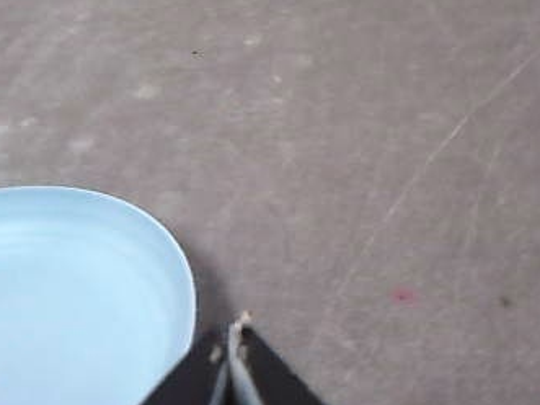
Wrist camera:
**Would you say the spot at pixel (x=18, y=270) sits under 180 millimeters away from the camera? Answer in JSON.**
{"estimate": false}

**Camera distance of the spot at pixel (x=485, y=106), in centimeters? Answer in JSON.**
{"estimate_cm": 39.4}

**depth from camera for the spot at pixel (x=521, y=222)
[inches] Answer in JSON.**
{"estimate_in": 12.5}

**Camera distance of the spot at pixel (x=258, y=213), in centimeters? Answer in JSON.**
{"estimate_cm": 34.9}

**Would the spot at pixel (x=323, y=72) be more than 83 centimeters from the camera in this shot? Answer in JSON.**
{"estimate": false}

